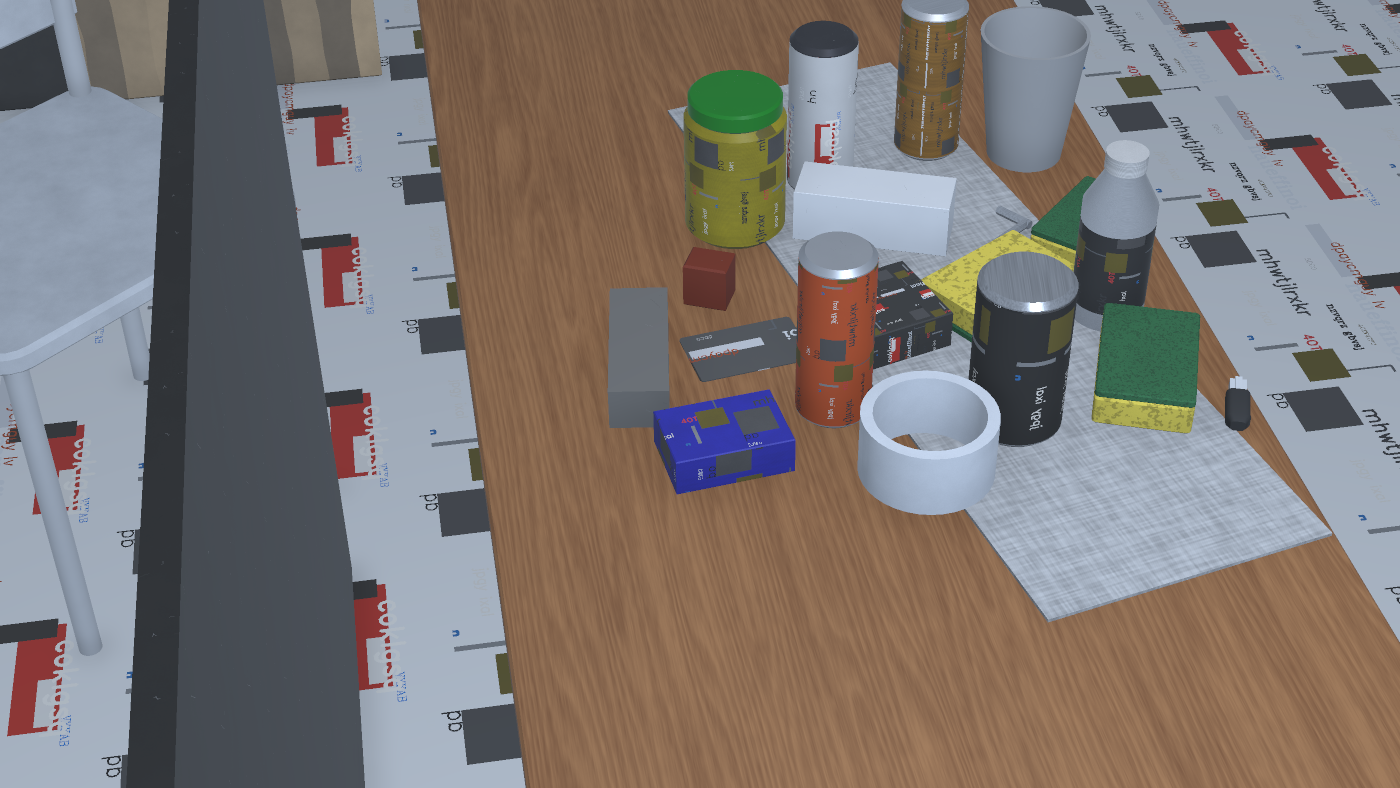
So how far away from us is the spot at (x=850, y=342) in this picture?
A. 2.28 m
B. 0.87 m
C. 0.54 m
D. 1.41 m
D
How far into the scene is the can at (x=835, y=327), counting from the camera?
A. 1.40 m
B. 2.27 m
A
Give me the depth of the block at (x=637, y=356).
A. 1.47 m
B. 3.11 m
A
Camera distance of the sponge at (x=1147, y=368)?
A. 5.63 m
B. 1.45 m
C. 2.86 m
B
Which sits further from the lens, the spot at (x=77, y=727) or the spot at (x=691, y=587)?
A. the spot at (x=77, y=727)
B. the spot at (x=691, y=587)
A
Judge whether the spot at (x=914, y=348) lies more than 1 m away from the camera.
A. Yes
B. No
A
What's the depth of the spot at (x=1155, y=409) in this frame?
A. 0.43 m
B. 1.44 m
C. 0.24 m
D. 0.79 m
B
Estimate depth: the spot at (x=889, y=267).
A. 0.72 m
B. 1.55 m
B
